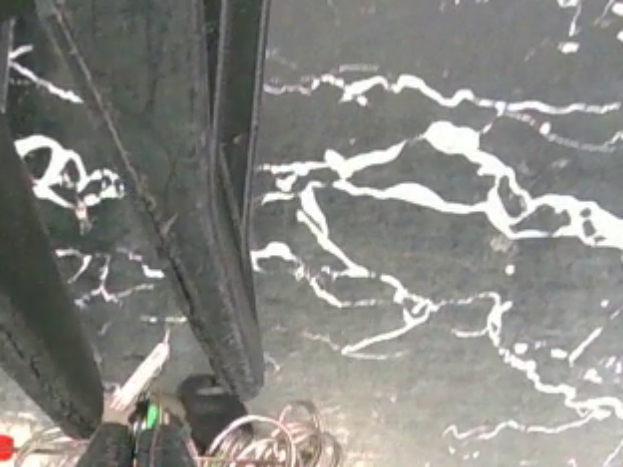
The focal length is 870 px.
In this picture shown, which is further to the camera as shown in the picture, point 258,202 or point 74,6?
point 258,202

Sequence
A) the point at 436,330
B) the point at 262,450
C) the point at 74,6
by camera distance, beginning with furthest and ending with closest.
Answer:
the point at 436,330 → the point at 262,450 → the point at 74,6

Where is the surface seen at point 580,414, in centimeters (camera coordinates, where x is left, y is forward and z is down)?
(-10.3, 34.7, 7.1)

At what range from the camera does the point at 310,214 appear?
354 millimetres

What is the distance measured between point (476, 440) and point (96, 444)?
239 mm

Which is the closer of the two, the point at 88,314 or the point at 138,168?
the point at 138,168

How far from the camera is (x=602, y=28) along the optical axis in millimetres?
391

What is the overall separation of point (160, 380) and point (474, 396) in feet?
0.400

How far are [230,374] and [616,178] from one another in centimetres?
27.3

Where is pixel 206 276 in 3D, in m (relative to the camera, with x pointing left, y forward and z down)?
(0.015, 0.126, 0.006)

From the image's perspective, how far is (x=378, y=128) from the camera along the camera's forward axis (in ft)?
1.205

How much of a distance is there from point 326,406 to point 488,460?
0.065m

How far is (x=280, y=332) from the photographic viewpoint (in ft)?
1.116

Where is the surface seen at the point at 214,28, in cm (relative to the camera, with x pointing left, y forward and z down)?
(1.5, 13.4, -3.1)

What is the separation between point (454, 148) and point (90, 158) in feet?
0.483

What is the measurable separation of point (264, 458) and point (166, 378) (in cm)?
4.9

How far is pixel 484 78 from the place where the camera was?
0.378 m

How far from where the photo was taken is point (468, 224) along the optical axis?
361 mm

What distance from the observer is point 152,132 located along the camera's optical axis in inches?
4.36

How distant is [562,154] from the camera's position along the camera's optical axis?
1.227ft

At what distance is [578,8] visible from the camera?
15.42 inches

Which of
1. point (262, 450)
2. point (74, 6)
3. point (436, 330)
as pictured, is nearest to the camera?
point (74, 6)
